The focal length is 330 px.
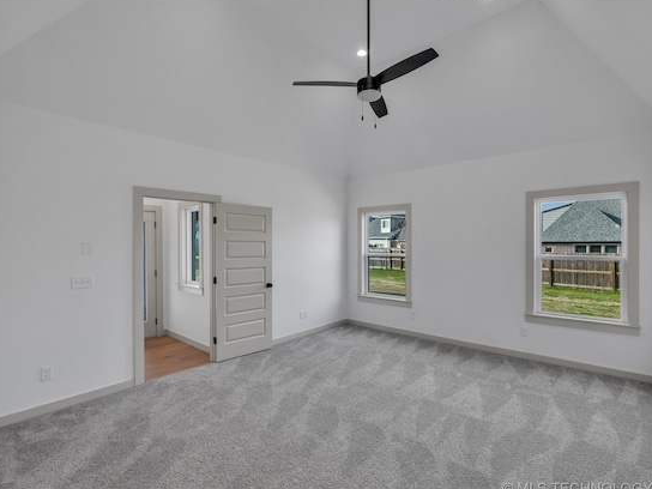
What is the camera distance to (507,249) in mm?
4339

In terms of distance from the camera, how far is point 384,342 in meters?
5.01

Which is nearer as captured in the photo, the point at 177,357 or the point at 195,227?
the point at 177,357

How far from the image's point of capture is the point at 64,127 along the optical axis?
3193 millimetres

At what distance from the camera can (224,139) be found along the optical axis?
168 inches

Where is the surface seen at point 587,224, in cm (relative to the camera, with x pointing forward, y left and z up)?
(394, -319, 24)

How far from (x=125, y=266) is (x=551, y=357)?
5039 mm

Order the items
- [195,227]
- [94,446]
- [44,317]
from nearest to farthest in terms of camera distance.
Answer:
1. [94,446]
2. [44,317]
3. [195,227]

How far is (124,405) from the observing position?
3166mm

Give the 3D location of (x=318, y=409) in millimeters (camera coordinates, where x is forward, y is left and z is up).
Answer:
(3006, 63, -1493)

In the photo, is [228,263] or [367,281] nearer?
[228,263]

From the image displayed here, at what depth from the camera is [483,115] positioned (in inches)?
161

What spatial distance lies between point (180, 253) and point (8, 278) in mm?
2505

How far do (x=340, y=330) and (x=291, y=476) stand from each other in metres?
3.62

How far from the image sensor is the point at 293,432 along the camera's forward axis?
2650 mm

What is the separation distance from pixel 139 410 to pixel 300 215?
331 centimetres

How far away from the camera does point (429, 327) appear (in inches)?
201

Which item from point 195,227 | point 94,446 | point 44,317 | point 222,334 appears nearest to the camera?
point 94,446

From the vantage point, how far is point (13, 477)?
2.21 m

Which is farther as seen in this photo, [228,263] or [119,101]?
[228,263]

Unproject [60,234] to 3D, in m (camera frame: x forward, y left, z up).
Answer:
(3.16, 2.43, 0.09)

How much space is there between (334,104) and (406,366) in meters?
3.57

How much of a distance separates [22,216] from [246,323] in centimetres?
257
